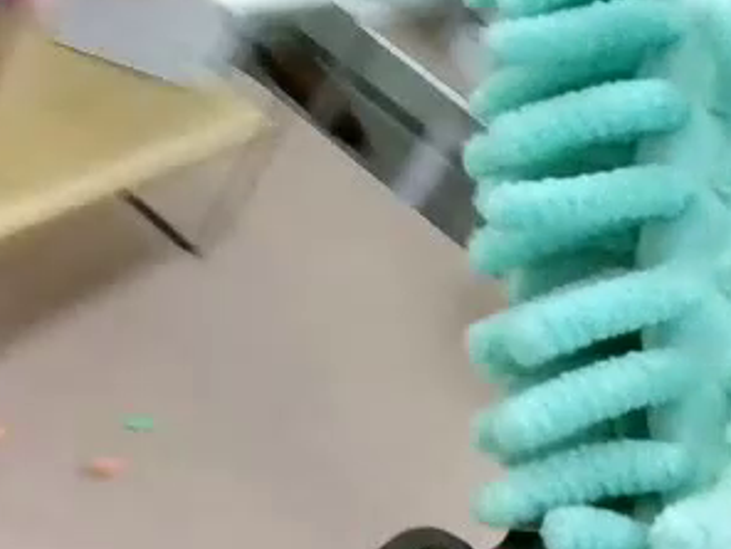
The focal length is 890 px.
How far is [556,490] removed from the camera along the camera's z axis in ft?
0.329

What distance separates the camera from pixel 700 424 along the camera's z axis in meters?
0.097

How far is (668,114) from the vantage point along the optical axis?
100 mm

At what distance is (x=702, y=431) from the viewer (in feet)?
0.319

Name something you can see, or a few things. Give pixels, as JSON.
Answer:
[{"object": "teal duster", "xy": [682, 119]}]

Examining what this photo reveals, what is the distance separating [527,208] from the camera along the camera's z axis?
10.4 cm
